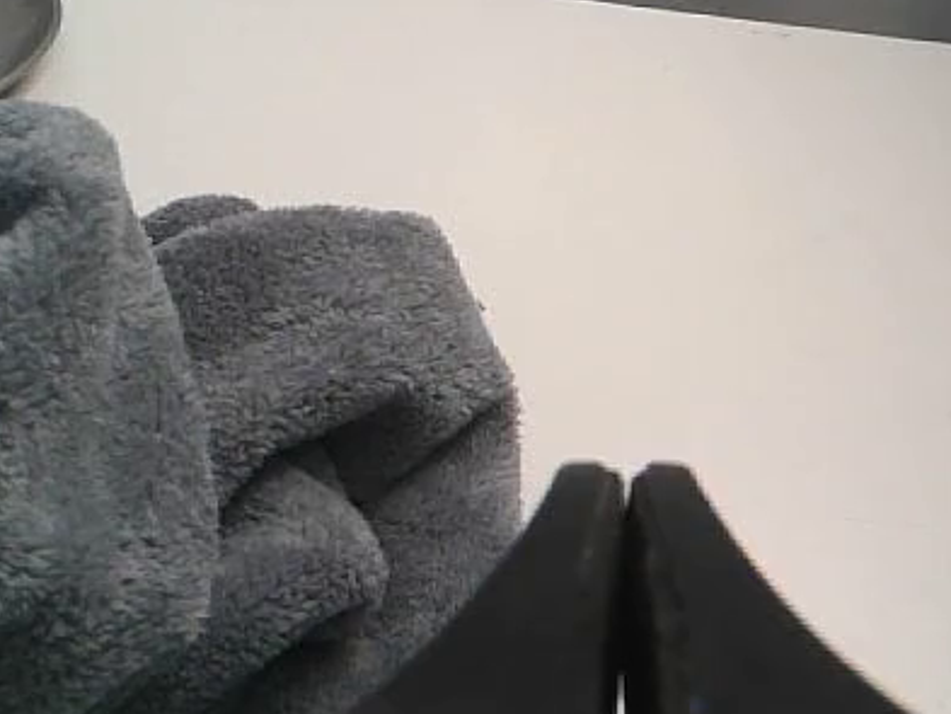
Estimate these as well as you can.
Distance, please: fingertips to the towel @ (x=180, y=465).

6.0 in.

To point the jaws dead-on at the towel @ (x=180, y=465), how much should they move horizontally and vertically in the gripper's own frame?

3.5 in to the left, 1.9 in down.

